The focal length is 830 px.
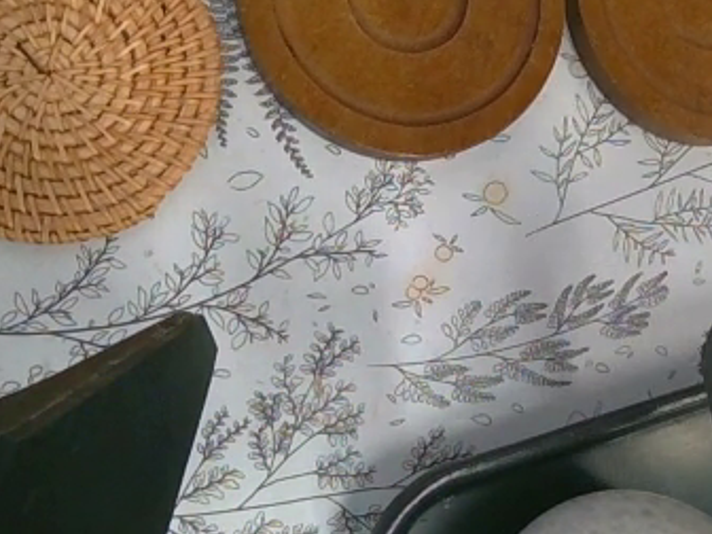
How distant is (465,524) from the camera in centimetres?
27.3

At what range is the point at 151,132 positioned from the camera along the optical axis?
0.253 meters

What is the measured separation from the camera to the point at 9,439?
3.75 inches

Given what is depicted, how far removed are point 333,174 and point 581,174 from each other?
3.46 inches

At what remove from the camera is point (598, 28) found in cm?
27.4

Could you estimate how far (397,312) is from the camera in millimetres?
273

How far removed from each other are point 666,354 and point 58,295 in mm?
203

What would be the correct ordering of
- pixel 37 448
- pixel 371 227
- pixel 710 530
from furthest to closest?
pixel 371 227
pixel 710 530
pixel 37 448

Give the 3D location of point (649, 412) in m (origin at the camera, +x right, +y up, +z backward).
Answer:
(0.097, -0.048, -0.263)

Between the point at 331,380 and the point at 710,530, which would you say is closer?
the point at 710,530

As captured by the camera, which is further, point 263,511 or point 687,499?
point 687,499

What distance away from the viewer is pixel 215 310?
26.3 cm

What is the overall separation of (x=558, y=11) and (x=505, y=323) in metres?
0.108

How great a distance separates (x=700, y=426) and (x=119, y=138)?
21.9cm

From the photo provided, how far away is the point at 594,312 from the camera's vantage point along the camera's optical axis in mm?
285

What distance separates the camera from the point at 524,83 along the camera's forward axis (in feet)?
0.880

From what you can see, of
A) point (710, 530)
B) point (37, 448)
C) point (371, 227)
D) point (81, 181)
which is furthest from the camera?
point (371, 227)

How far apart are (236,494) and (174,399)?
5.28 inches

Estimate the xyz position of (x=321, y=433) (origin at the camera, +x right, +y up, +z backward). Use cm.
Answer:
(-1.0, -5.3, -26.9)

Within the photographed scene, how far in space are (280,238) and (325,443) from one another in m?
0.067

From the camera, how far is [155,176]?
254 mm

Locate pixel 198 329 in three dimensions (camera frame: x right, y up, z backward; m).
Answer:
(-0.027, -0.011, -0.153)
